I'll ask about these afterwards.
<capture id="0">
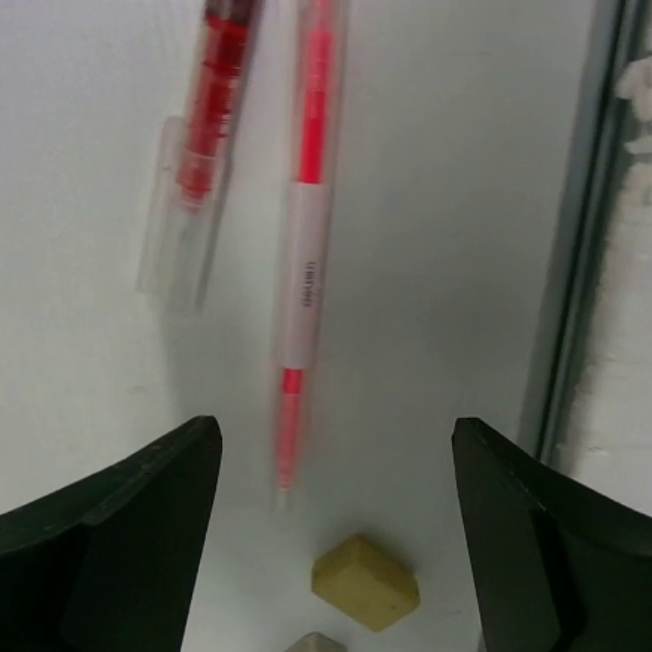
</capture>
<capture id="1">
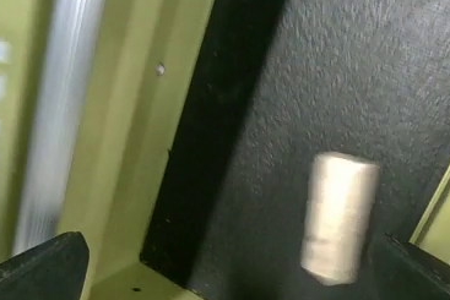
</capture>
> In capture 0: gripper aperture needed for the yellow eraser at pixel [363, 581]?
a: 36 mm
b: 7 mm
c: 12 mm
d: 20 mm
a
